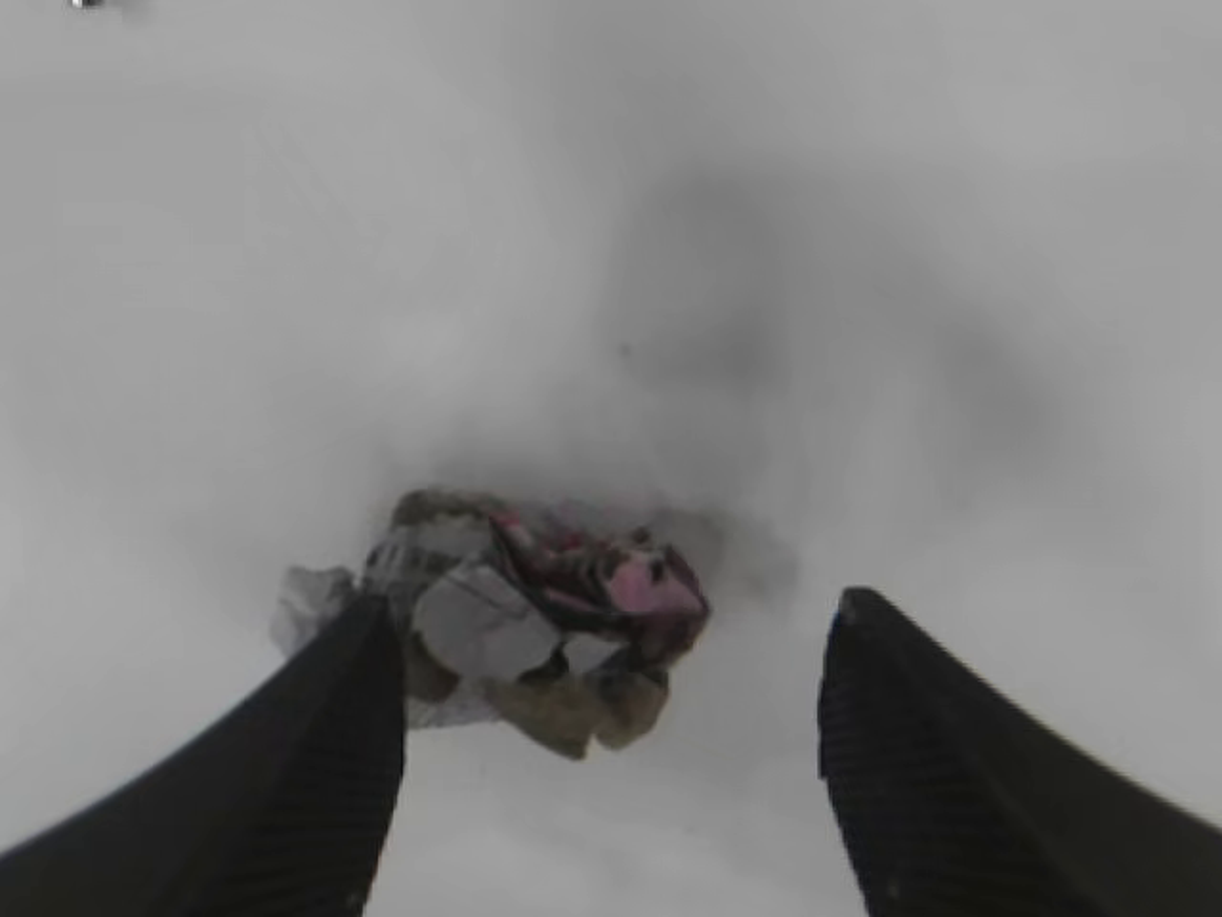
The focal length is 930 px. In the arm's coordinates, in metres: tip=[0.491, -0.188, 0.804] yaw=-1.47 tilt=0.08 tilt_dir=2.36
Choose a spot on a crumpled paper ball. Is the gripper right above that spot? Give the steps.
Crumpled paper ball: pixel (506, 642)
Spot straight below the gripper: (605, 619)
Offset right in the picture ≈ -0.013 m
Offset up in the picture ≈ -0.001 m
Picture right, in the arm's axes = (cos(yaw), sin(yaw)) = (cos(-1.47), sin(-1.47)) = (0.101, -0.995)
Picture up, in the arm's axes = (-sin(yaw), cos(yaw)) = (0.995, 0.101)
Move = offset right × picture right + offset up × picture up = -0.013 × (0.101, -0.995) + (-0.001) × (0.995, 0.101) = (-0.002, 0.013) m
New position = tip + move = (0.491, -0.188) + (-0.002, 0.013) = (0.489, -0.175) m
Length of the move = √((-0.002)² + 0.013²) = 0.013 m
Lined up (within 0.02 m)? 0.013 < 0.02, so yes
